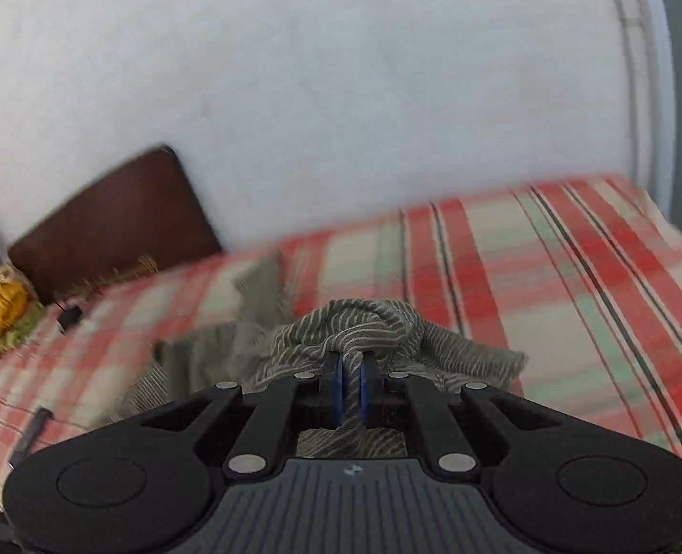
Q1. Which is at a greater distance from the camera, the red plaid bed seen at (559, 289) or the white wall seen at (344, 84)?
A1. The farther one is the white wall.

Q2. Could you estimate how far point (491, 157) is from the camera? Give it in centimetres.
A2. Point (491, 157) sits about 51.6 cm away.

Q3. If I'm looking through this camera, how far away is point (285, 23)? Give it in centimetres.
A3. 42.8 cm.

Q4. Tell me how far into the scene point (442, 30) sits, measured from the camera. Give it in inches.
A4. Point (442, 30) sits about 16.1 in away.

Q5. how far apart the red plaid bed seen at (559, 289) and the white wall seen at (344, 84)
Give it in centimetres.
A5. Straight line: 40.2 cm.

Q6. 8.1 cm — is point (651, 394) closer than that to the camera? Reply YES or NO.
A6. NO.

